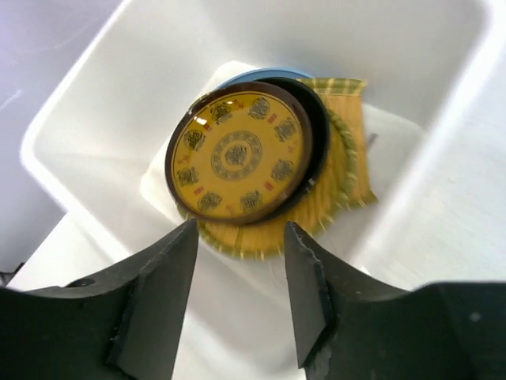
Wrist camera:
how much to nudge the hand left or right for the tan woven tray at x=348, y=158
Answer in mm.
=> 89 right
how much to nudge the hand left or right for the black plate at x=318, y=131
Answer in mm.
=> 64 right
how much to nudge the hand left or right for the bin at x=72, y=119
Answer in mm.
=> 193 left
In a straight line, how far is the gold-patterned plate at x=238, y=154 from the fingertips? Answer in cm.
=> 17.1
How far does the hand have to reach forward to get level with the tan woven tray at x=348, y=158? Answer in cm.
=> 11.6
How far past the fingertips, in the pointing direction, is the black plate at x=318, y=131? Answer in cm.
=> 14.1
